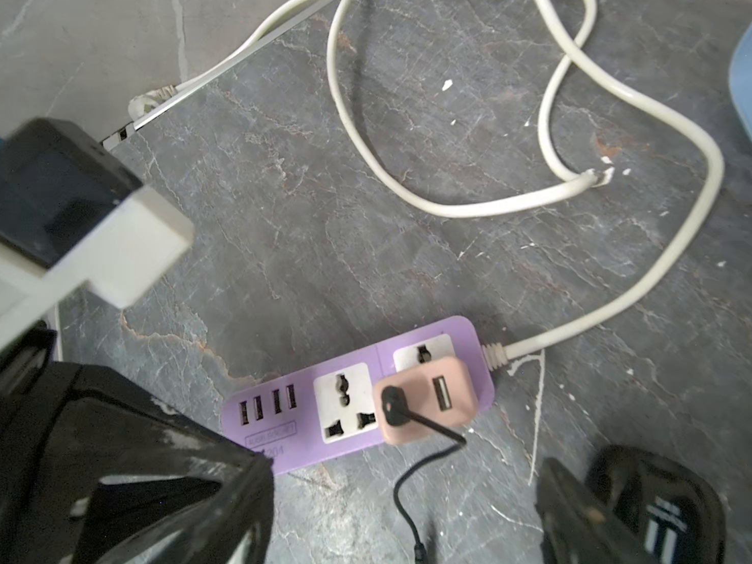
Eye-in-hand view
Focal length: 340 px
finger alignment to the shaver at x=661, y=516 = 4.3 in right, 2.6 in down.
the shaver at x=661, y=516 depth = 5.8 in.
